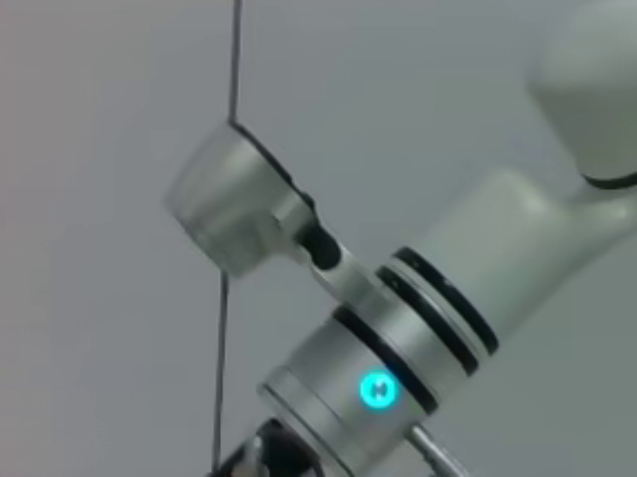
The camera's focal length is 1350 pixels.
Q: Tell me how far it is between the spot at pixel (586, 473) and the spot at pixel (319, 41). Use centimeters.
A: My estimate is 30.5 cm.
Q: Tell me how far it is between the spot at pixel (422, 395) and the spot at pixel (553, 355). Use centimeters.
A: My estimate is 29.9 cm.
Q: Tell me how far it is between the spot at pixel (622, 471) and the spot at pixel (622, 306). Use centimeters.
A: My estimate is 10.1 cm.
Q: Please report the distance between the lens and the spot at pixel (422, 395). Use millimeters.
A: Maybe 525 mm.
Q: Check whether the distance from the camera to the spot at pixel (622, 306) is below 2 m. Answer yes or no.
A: Yes.
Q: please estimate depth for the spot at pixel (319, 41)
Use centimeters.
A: Roughly 81.2 cm from the viewpoint.
